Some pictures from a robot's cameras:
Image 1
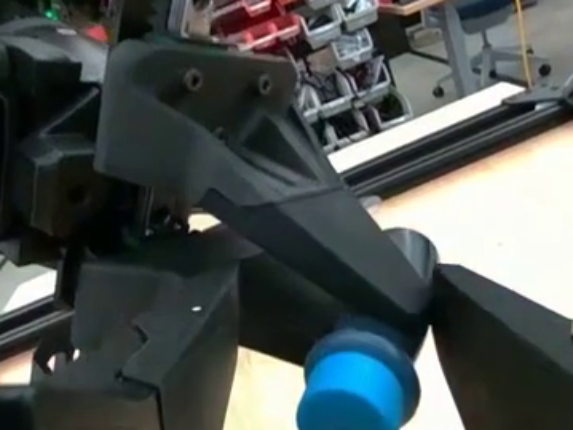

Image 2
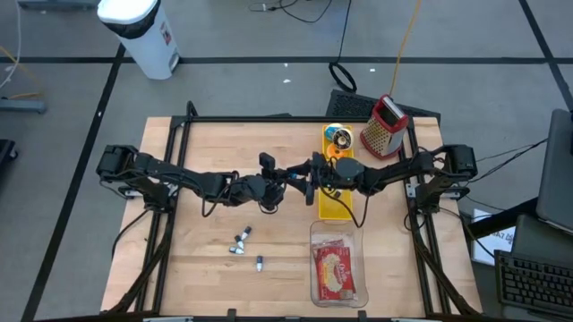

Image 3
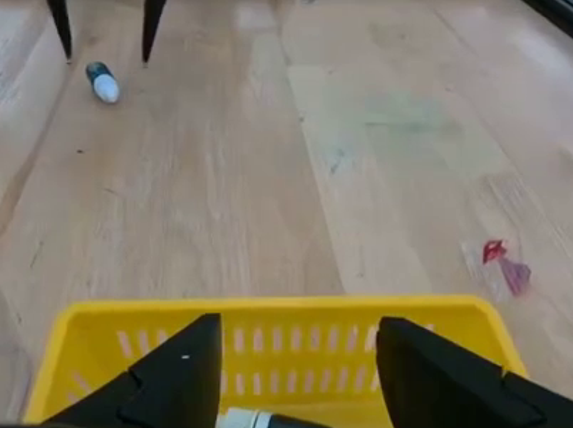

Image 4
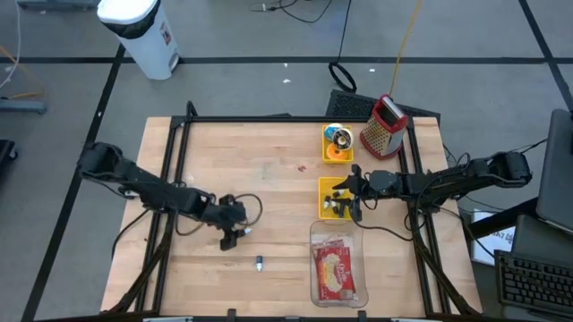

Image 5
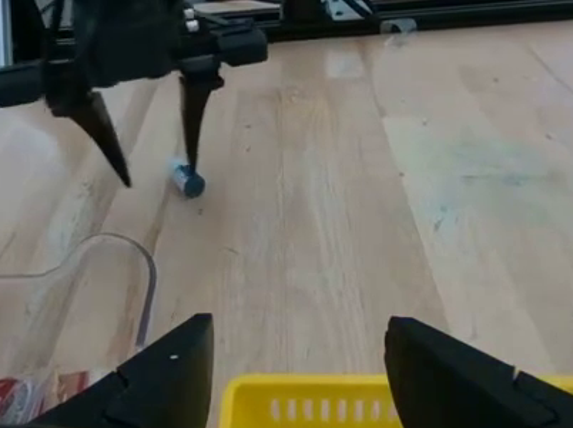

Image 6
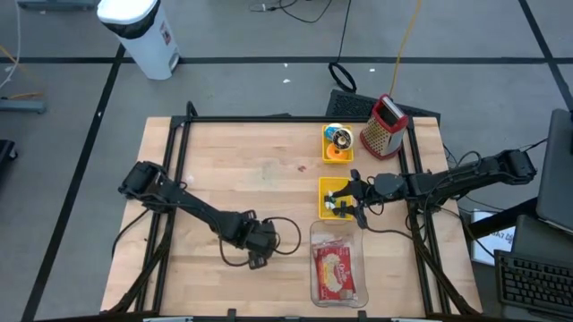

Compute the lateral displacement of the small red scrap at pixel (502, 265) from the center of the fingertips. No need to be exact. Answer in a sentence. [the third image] The lateral shift required before the jaws line up with the small red scrap at pixel (502, 265) is 13 cm to the right.
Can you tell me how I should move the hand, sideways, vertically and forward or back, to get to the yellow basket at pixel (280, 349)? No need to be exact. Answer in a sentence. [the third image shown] To land the fingertips on the yellow basket at pixel (280, 349), translate the gripper 0 cm to the left, 4 cm down and 6 cm forward.
